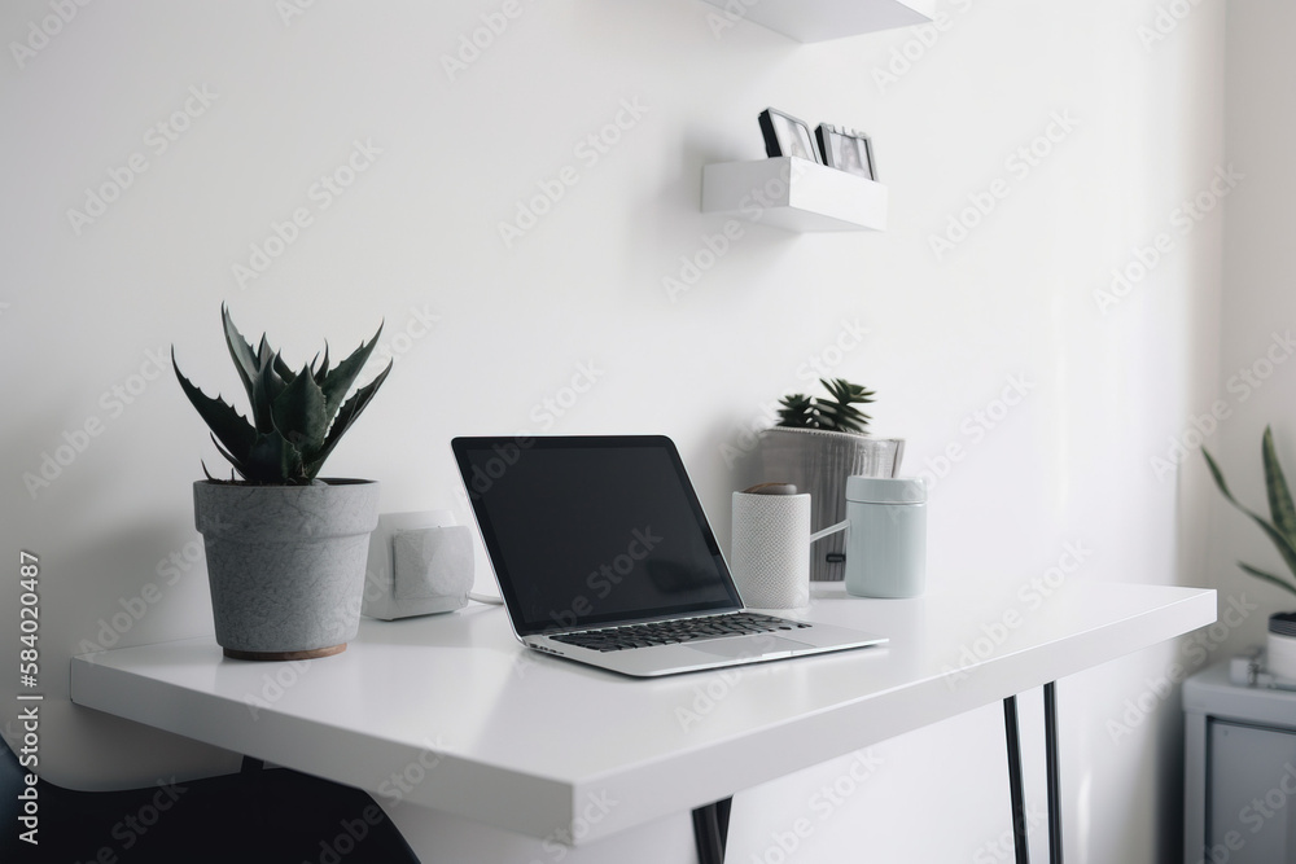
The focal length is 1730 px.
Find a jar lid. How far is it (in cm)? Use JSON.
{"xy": [887, 490], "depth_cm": 165.8}
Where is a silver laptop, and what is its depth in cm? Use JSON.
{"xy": [618, 556], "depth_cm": 147.9}
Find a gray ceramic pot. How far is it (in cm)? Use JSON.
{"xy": [285, 564], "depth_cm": 124.3}
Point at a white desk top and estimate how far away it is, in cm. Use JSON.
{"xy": [616, 723], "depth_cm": 112.7}
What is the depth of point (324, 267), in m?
1.446
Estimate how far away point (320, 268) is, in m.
1.443
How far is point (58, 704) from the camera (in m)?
1.278
